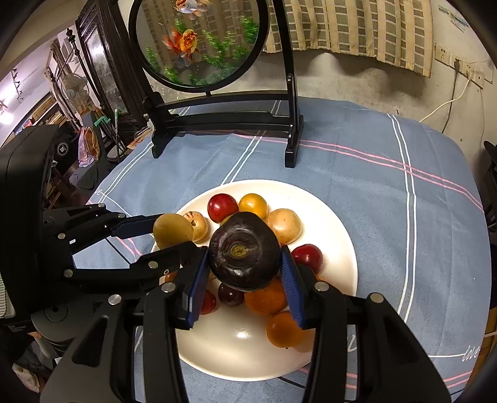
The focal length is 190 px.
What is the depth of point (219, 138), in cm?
41.7
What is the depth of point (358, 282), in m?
0.182
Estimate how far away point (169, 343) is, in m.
0.045
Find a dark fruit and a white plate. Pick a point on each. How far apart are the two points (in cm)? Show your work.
Dark fruit: at (244, 248), depth: about 10.6 cm
White plate: at (226, 344), depth: about 17.1 cm
Difference in the image plane: about 13.7 cm
Depth difference = 17.1 - 10.6 = 6.5 cm
Total distance = sqrt(difference in the image plane^2 + depth difference^2) = sqrt(13.7^2 + 6.5^2) = 15.2 cm
